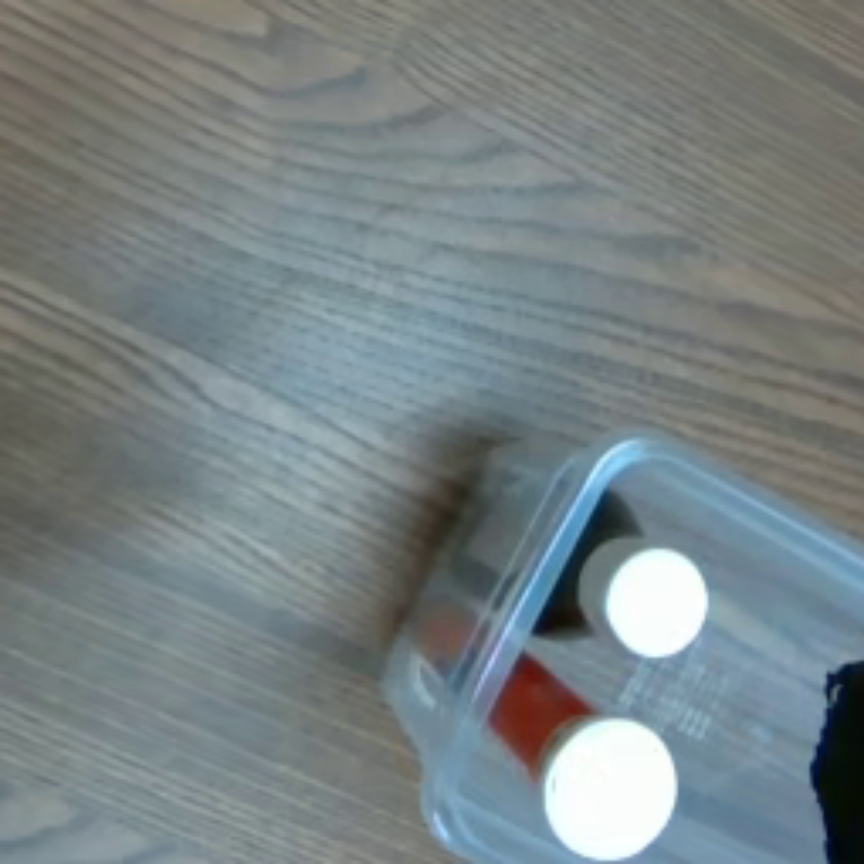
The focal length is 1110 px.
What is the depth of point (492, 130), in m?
0.413
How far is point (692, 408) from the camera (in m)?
0.426
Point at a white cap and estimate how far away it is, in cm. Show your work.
Position in the image: (604, 767)
Opposite edges: (543, 789), (675, 789)
Span in the image = 675 − 543 = 132 px
True span ≈ 3.4 cm
Distance from the camera = focal length × true span / span in the image = 1110 × 3.4 / 132 = 28.6 cm
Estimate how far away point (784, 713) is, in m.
0.432
